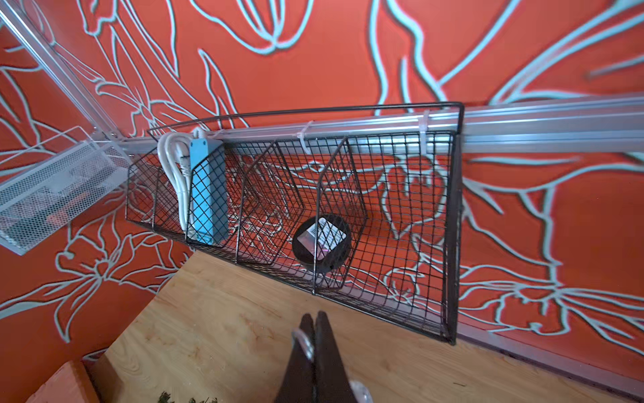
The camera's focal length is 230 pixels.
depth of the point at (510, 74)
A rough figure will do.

~0.19 m

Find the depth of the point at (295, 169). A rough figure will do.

~0.39 m

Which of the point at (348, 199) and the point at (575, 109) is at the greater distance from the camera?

the point at (348, 199)

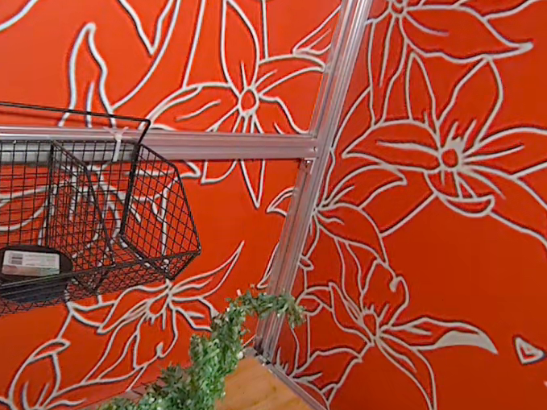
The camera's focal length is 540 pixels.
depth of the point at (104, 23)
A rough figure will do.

~0.63 m

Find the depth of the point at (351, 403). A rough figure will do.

~0.98 m

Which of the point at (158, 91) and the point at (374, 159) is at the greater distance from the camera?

the point at (374, 159)

